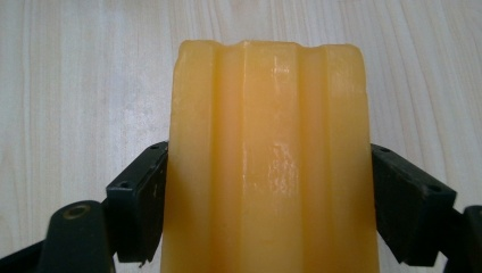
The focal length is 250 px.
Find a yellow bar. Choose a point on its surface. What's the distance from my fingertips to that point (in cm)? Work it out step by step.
Where the fingertips would meet: at (260, 150), depth ~ 11.2 cm
Yellow bar: at (269, 212), depth ~ 7.5 cm
Ahead = object depth - fingertip depth = 7.5 - 11.2 = -3.7 cm
Right of the fingertips ~ 0.0 cm
Down from the fingertips ~ 1.6 cm
Total distance = sqrt(ahead**2 + right**2 + down**2) = sqrt((-3.7)**2 + 0.0**2 + 1.6**2) = 4.0 cm
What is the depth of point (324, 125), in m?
0.080
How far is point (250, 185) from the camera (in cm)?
7.6
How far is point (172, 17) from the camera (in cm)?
19.1
